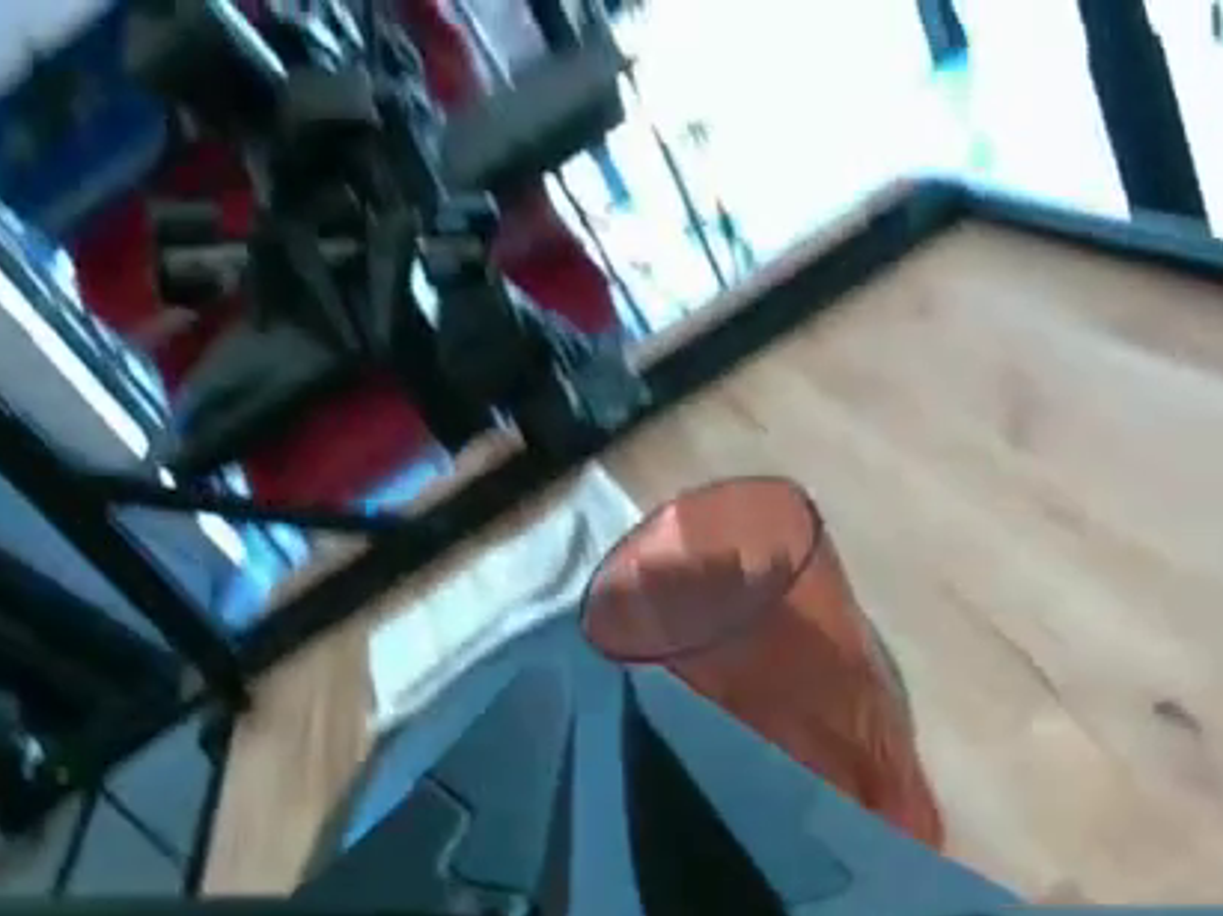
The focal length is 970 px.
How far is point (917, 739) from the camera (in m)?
0.421
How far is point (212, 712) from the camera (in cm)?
85.4
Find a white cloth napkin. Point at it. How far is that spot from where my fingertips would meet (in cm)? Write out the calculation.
Where the fingertips would meet: at (603, 705), depth ~ 10.9 cm
White cloth napkin: at (519, 584), depth ~ 70.5 cm
Forward = object depth - fingertip depth = 70.5 - 10.9 = 59.6 cm
Right of the fingertips ~ -0.3 cm
Down from the fingertips ~ 1.3 cm
Total distance = sqrt(forward**2 + right**2 + down**2) = sqrt(59.6**2 + (-0.3)**2 + 1.3**2) = 59.6 cm
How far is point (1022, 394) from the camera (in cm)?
55.6
